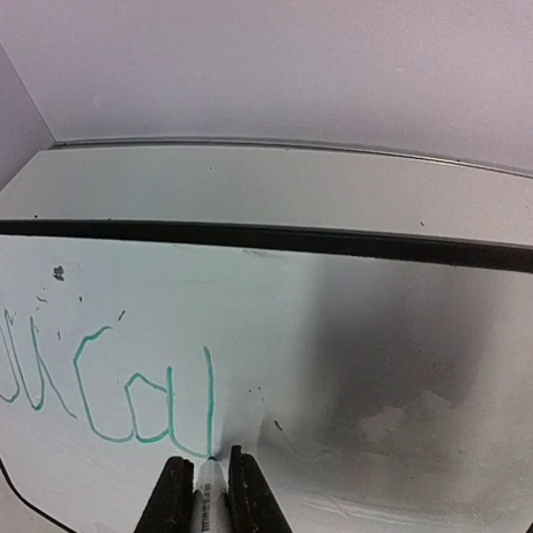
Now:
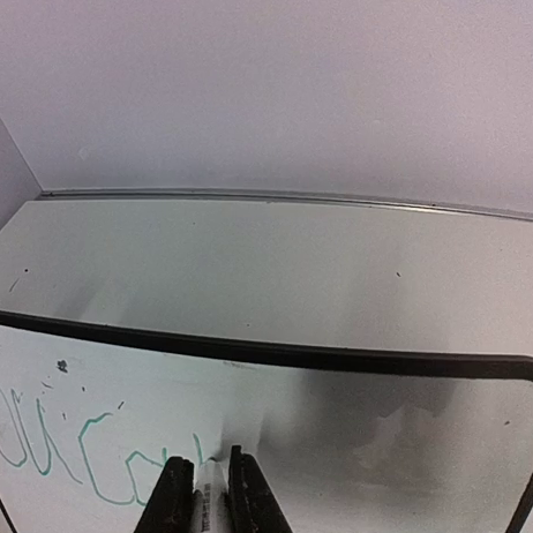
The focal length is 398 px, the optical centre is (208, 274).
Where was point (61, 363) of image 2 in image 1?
[58, 270]
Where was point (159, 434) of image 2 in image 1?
[164, 350]
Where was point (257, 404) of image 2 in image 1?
[282, 304]
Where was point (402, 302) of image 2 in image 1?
hidden
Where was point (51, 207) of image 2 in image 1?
[63, 154]
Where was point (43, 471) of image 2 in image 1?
[36, 405]
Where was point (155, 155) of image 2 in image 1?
[171, 101]
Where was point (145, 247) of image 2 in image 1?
[159, 191]
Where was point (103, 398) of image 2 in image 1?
[102, 309]
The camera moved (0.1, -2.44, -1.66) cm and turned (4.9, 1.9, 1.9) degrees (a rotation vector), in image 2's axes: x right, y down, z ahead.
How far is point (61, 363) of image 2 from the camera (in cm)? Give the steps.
Same point in image 1: (58, 270)
Lens distortion: too large to triangulate
Depth by eye ≈ 15.4 cm
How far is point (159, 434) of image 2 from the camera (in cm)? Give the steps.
Same point in image 1: (164, 350)
Lens distortion: too large to triangulate
Depth by eye ≈ 14.0 cm
